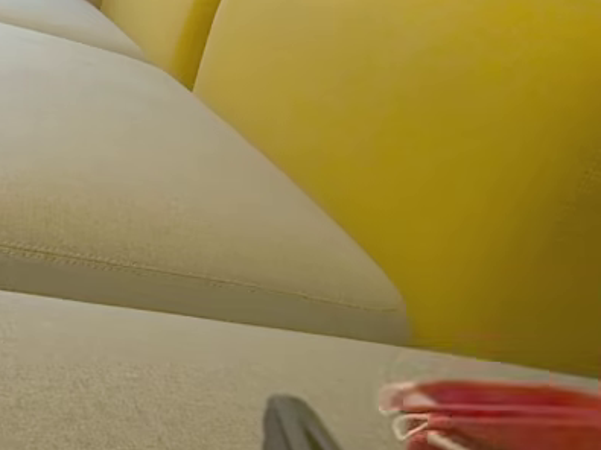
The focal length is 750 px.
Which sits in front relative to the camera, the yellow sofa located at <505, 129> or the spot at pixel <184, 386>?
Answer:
Between the yellow sofa located at <505, 129> and the spot at pixel <184, 386>, the one that comes first in depth is the spot at pixel <184, 386>.
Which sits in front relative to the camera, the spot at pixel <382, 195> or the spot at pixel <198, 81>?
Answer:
Between the spot at pixel <382, 195> and the spot at pixel <198, 81>, the one that comes first in depth is the spot at pixel <382, 195>.
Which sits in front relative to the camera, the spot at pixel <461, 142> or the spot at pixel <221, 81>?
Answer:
Between the spot at pixel <461, 142> and the spot at pixel <221, 81>, the one that comes first in depth is the spot at pixel <461, 142>.
